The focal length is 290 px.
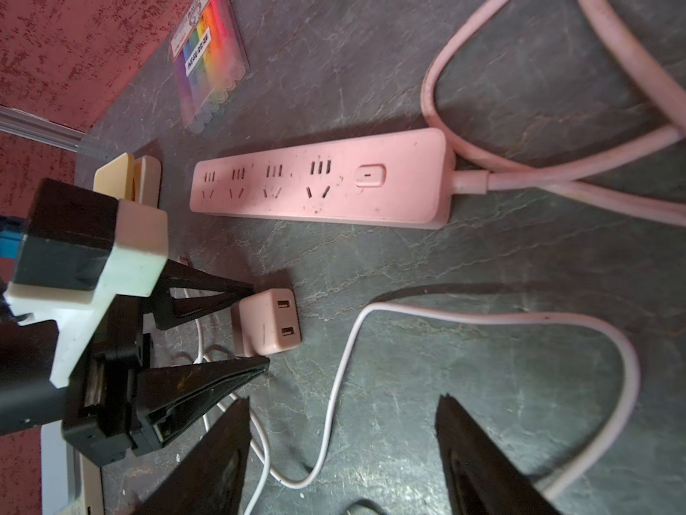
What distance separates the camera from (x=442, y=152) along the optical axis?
13.6 centimetres

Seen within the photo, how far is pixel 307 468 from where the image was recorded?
0.20 m

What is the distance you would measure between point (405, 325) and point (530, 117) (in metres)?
0.12

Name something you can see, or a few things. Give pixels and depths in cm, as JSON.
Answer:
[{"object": "pink power strip", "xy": [319, 179], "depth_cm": 17.7}]

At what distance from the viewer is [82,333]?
131 millimetres

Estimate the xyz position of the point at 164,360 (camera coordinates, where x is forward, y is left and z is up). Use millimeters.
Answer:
(325, 202, -109)

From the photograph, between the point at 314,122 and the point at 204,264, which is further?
the point at 204,264

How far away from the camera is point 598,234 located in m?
0.12

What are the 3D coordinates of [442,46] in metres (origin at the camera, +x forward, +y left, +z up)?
(0.168, -0.058, 0.116)

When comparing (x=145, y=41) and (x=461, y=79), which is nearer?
(x=461, y=79)

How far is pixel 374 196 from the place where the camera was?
155mm

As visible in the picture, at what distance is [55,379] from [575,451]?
0.25 m

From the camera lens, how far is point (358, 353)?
18.4 centimetres

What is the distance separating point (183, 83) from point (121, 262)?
0.29 m

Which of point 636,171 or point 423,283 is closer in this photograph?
point 636,171

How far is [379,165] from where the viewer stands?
6.10 inches

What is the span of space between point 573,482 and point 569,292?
73 millimetres

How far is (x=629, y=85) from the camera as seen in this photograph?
0.395ft
